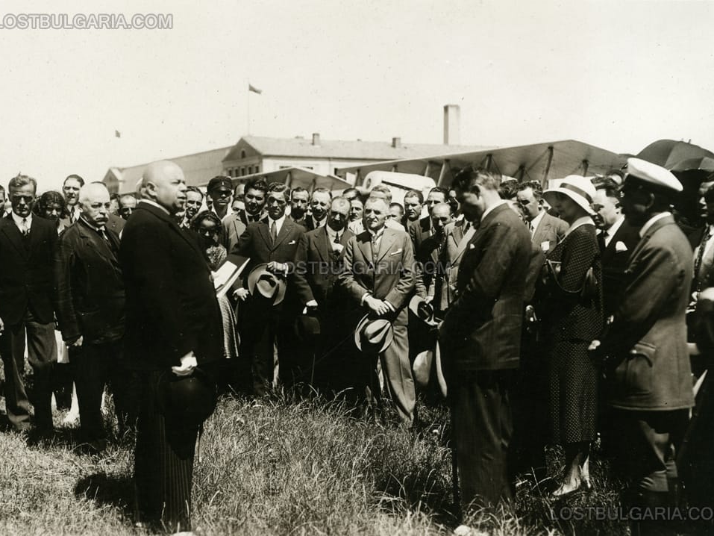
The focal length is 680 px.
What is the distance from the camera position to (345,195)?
849 centimetres

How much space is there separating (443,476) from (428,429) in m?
1.04

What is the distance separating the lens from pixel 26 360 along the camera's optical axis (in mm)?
9499

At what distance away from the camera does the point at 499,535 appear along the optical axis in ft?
12.4

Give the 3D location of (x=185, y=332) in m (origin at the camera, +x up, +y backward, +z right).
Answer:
(-0.37, -3.85, -0.97)

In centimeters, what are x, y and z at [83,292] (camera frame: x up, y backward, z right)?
(-21, -579, -232)

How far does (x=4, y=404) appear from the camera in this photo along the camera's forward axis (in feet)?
25.2

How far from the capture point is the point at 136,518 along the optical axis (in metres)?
4.21

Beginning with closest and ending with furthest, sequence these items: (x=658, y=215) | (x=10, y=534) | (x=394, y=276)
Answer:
(x=658, y=215), (x=10, y=534), (x=394, y=276)

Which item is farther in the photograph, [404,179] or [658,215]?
[404,179]

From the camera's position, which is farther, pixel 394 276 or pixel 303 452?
pixel 394 276

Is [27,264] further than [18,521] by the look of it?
Yes

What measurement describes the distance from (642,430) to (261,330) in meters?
4.64

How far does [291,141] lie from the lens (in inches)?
2768

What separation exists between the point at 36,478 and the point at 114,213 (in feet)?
21.0

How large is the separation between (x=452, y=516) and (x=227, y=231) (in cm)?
481

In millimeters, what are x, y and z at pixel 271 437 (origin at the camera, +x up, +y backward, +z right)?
(-1354, -5420, -678)

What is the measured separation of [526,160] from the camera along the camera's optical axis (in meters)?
23.0

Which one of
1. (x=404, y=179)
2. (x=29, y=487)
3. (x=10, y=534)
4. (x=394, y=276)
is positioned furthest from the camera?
(x=404, y=179)

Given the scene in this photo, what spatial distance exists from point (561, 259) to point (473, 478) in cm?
155

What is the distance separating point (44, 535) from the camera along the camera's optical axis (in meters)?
4.09

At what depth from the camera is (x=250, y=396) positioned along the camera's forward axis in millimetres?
7138

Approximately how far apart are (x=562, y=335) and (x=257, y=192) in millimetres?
4499
